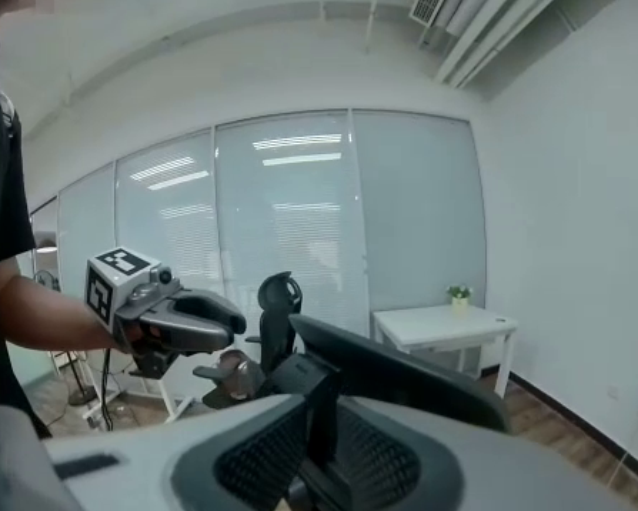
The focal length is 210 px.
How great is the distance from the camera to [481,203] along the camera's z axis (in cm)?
152.2

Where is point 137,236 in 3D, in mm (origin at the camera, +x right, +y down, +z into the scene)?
(-1779, -248, 1805)

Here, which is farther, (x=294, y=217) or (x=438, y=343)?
(x=294, y=217)

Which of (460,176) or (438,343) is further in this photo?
(460,176)

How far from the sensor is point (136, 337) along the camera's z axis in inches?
7.20

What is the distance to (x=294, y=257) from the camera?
1.695 metres

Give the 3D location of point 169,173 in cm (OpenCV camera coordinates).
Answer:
(-134.3, -77.7, 172.7)

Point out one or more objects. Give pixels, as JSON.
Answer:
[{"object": "desk", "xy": [440, 329]}]

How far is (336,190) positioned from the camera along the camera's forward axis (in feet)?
5.344

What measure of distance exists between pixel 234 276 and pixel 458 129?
7.319 ft

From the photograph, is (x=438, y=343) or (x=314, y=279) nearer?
(x=438, y=343)

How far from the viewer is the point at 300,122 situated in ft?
5.309

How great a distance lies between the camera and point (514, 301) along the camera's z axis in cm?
140.5

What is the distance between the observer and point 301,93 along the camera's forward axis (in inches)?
62.29

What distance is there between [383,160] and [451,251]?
0.897m

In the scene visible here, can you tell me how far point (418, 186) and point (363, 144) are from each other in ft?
1.733

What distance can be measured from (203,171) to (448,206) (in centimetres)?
201.9

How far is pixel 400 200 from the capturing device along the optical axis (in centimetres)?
158.4
